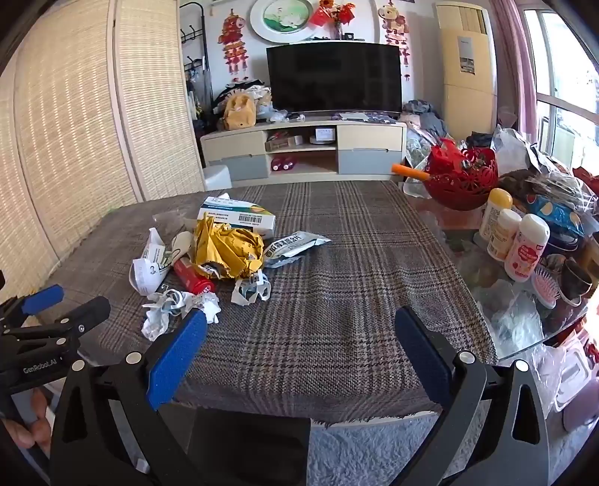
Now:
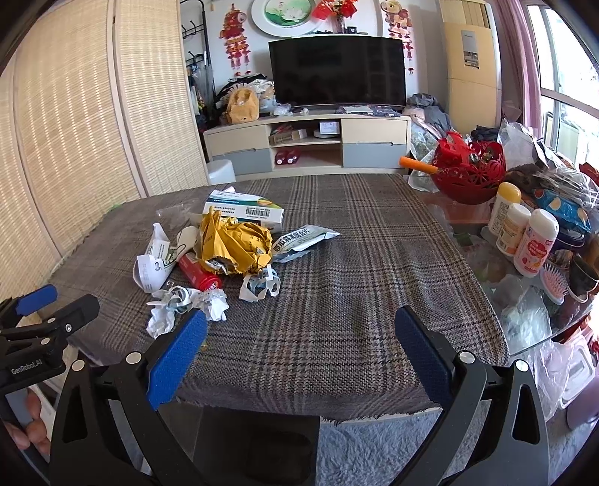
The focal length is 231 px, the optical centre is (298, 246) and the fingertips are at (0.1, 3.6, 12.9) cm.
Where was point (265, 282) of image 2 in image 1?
[255, 286]
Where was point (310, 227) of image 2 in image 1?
[301, 234]
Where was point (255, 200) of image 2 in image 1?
[248, 206]
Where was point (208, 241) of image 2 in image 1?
[201, 246]
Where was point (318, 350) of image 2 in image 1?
[306, 352]
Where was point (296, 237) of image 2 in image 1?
[287, 244]
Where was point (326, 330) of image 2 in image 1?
[314, 333]
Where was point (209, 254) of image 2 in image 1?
[203, 258]
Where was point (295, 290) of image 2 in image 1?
[285, 294]
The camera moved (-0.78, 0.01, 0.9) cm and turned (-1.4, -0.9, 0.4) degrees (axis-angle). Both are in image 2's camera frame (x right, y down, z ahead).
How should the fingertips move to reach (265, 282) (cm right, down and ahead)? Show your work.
Match in image 1: (255, 286)
Lens distortion: small
Corrected for the turn = (255, 286) rotated by (1.4, 0.9, -0.4) degrees = (259, 280)
Disparity in x = 259 - 265 = -6 px, too small to triangulate
Estimated depth ≈ 26.7 cm
Right of the camera ≈ -4.0 cm
Down from the camera ≈ 4.3 cm
Offset = (right, down, depth) - fingertips = (-4.0, 4.3, 26.7) - (0.1, 3.6, 12.9) = (-4.1, 0.7, 13.8) cm
Between the fingers? no
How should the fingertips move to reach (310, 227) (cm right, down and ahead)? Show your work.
Match in image 1: (301, 234)
Lens distortion: small
Corrected for the turn = (301, 234) rotated by (1.4, 0.9, -0.4) degrees = (305, 228)
Disparity in x = 305 - 310 = -5 px, too small to triangulate
Estimated depth ≈ 37.7 cm
Right of the camera = (x - centre x) · depth / focal length = (310 - 298) · 37.7 / 231 = 2.0 cm
Down from the camera = (y - centre y) · depth / focal length = (227 - 246) · 37.7 / 231 = -3.1 cm
Offset = (right, down, depth) - fingertips = (2.0, -3.1, 37.7) - (0.1, 3.6, 12.9) = (1.9, -6.7, 24.8) cm
Between the fingers? no
